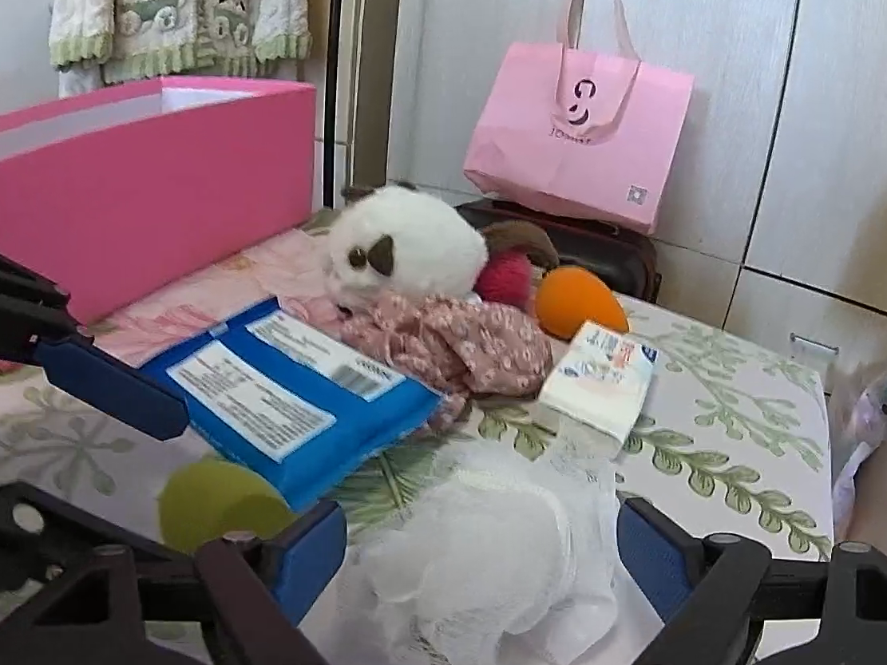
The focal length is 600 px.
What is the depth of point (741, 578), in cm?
8.4
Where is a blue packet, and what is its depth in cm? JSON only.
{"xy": [286, 401], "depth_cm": 22.5}
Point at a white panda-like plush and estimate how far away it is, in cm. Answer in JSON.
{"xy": [405, 242], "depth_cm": 28.8}
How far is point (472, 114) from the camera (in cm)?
101.2
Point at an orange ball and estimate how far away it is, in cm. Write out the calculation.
Pixel: (574, 296)
Edge pixels: (535, 306), (615, 297)
Apparent span = √((615 - 535)² + (306 - 297)²) = 81 px
Real span ≈ 4.5 cm
Distance from the camera = focal length × real span / apparent span = 600 × 4.5 / 81 = 33.3 cm
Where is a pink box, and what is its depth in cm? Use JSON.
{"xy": [117, 191], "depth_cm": 27.5}
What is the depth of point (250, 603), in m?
0.076
